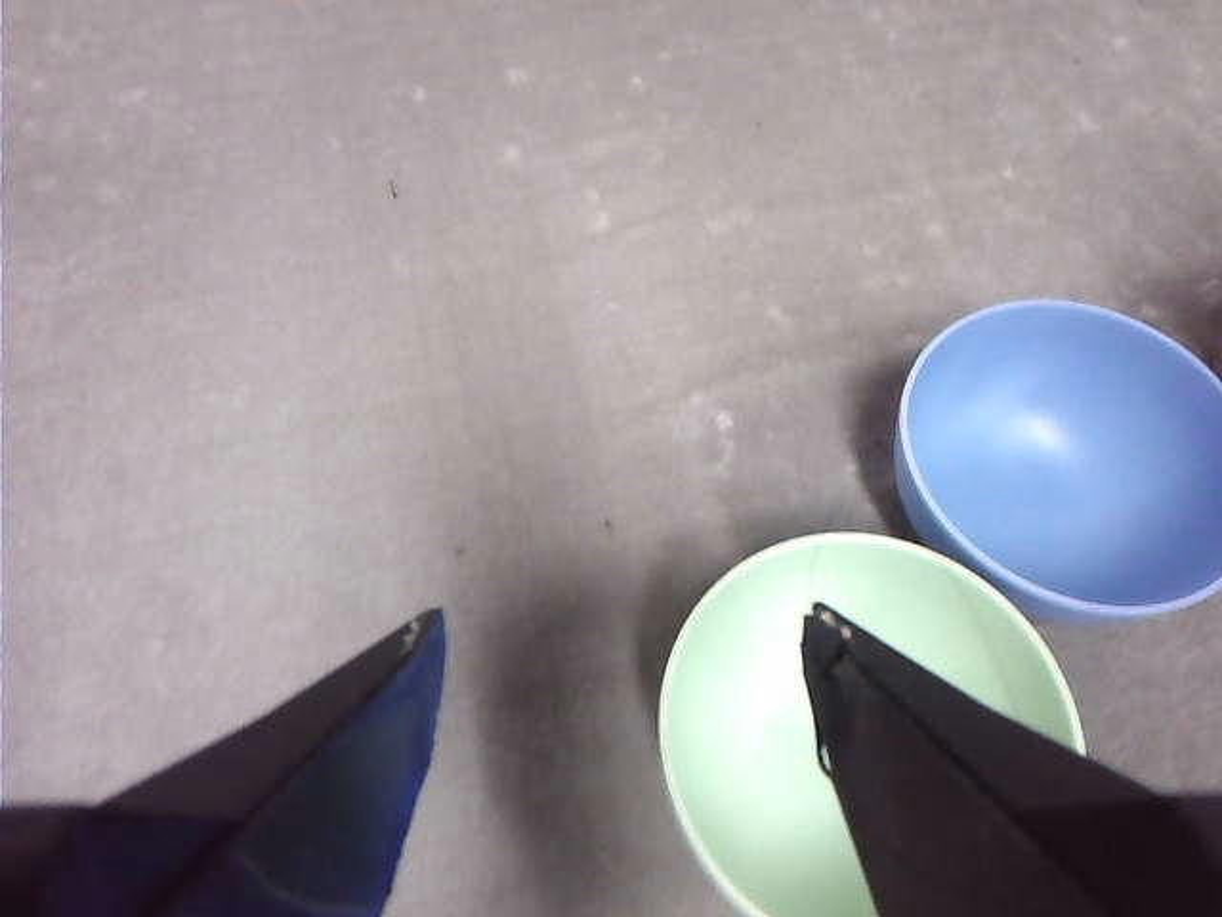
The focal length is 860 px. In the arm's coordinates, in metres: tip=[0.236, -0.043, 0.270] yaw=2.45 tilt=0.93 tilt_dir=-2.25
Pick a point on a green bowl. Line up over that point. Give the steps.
Green bowl: pixel (764, 747)
Going straight down, the gripper lands at: (642, 876)
Error right in the picture ≈ 0.053 m
Error up in the picture ≈ 0.047 m
Picture right, in the arm's axes = (cos(yaw), sin(yaw)) = (cos(2.45), sin(2.45)) = (-0.770, 0.638)
Picture up, in the arm's axes = (-sin(yaw), cos(yaw)) = (-0.638, -0.770)
Move = error right · picture right + error up · picture up = 0.053 · (-0.770, 0.638) + 0.047 · (-0.638, -0.770) = (-0.071, -0.002) m
Target = tip + move = (0.236, -0.043) + (-0.071, -0.002) = (0.165, -0.045) m
Distance to move = √((-0.071)² + (-0.002)²) = 0.071 m
Lined up already (within 0.02 m)? 0.071 ≥ 0.02, so no
